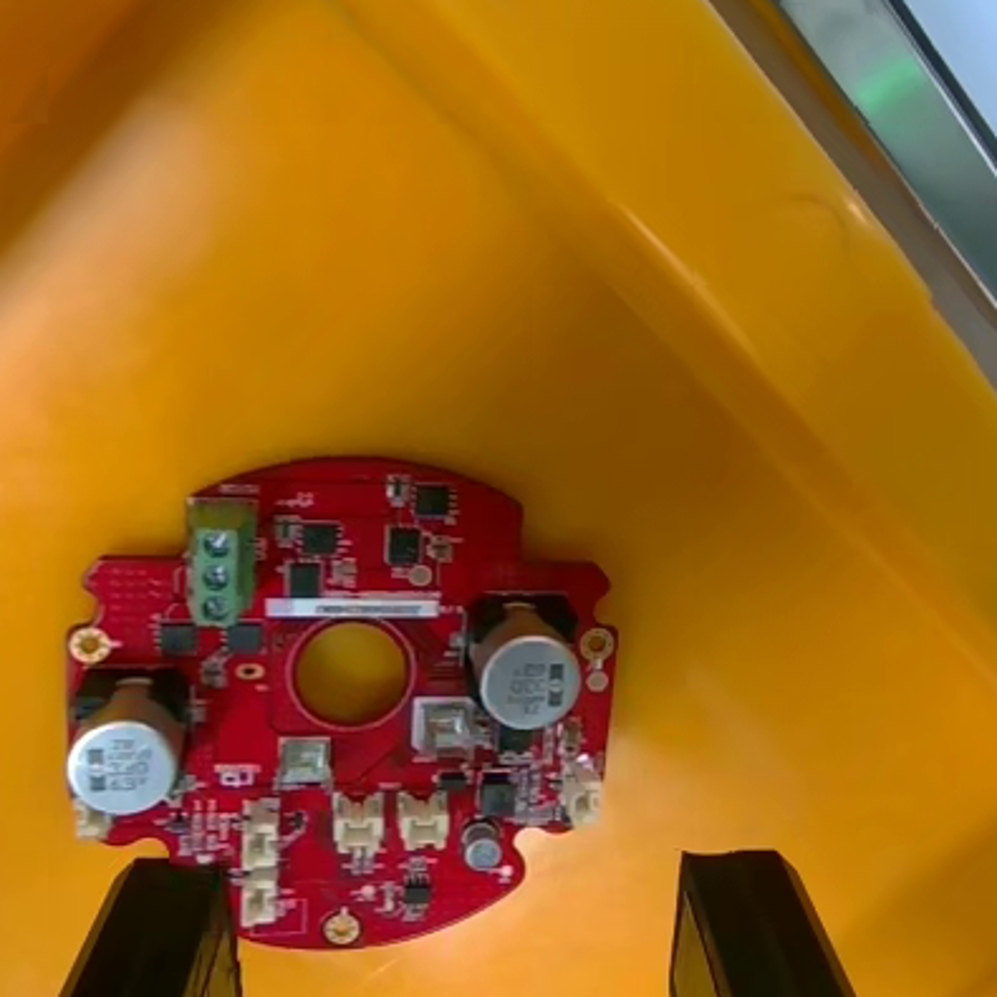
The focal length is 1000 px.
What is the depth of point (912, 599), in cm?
18.4
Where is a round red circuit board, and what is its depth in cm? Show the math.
Position in the image: (342, 702)
Endpoints: (69, 704), (609, 704)
Span in pixels = 609 − 69 = 540 px
Real span ≈ 9.0 cm
Distance = focal length × real span / span in pixels = 1000 × 9.0 / 540 = 16.7 cm
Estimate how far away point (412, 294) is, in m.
0.151
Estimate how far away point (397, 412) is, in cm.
15.7
